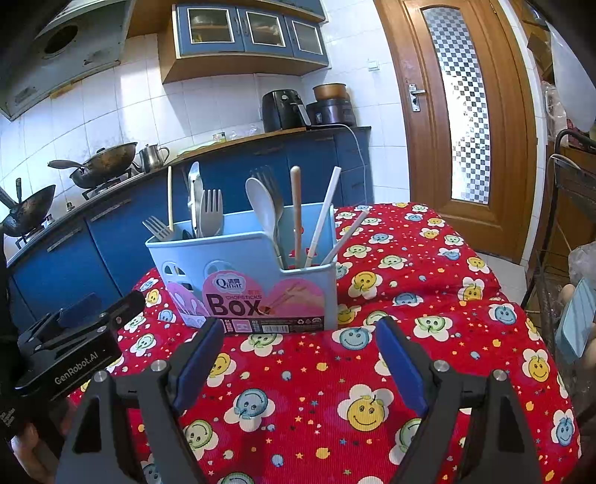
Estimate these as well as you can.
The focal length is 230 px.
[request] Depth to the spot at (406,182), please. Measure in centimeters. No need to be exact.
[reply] 136 cm
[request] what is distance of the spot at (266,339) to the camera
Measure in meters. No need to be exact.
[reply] 0.21 m
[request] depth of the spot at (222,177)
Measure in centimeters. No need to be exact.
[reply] 78 cm
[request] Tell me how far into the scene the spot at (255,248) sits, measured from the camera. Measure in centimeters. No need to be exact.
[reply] 18 cm
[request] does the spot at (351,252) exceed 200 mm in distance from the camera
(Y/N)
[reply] Y
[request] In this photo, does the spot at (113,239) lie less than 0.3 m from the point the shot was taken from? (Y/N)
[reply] N
